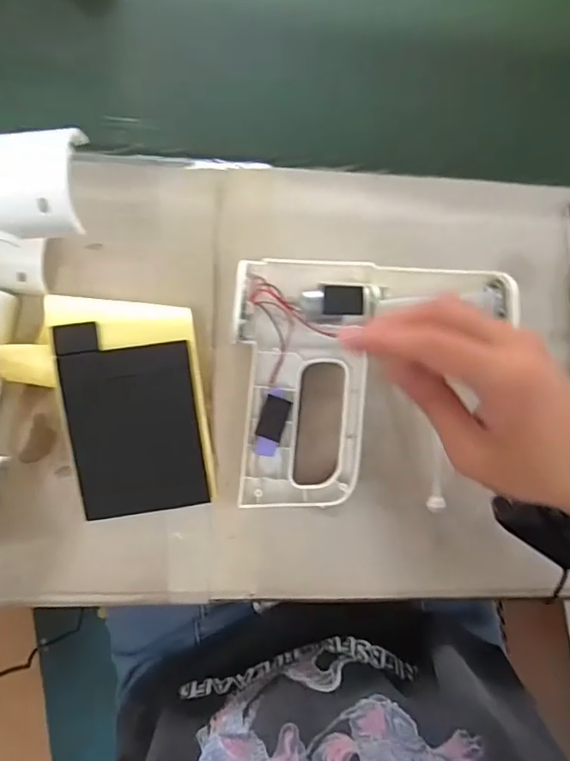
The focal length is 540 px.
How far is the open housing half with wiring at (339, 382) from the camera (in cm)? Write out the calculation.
Opposite edges: (232, 321), (519, 321)
True size ≈ 21.6 cm
Size in pixels = 519 - 232 = 287 px
Distance = focal length × true size / size in pixels = 540 × 21.6 / 287 = 40.6 cm
